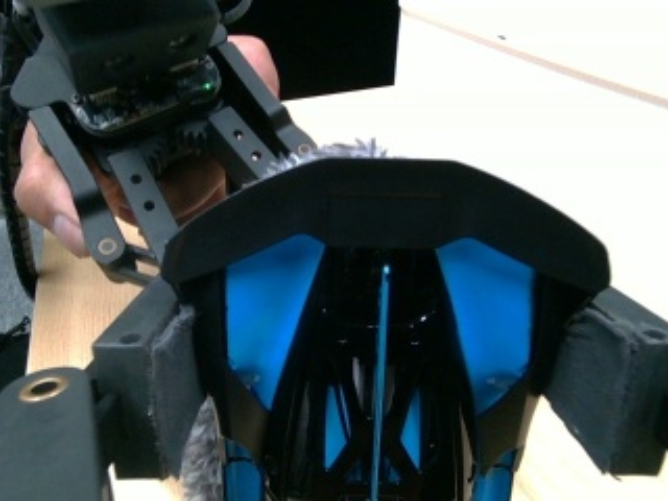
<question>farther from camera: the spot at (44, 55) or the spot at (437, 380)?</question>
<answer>the spot at (44, 55)</answer>
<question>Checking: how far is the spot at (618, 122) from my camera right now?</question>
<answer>19.4 centimetres</answer>
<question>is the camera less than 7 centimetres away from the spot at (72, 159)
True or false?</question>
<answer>false</answer>
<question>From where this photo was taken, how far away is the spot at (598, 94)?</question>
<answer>19.8 centimetres</answer>
